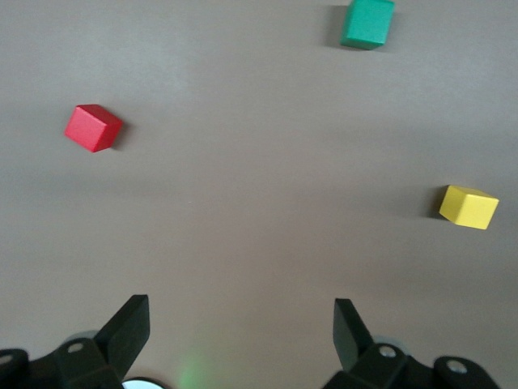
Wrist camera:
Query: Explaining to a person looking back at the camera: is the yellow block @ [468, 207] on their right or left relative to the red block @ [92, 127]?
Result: left
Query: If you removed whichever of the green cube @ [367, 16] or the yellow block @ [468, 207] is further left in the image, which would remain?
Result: the yellow block
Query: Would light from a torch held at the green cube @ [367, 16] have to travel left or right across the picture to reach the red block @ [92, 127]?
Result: left
